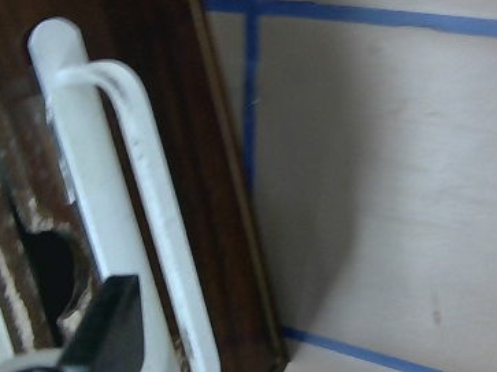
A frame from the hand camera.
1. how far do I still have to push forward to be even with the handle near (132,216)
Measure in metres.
0.133 metres
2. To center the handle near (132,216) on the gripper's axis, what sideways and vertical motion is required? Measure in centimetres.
8.6 centimetres to the left, 3.0 centimetres down
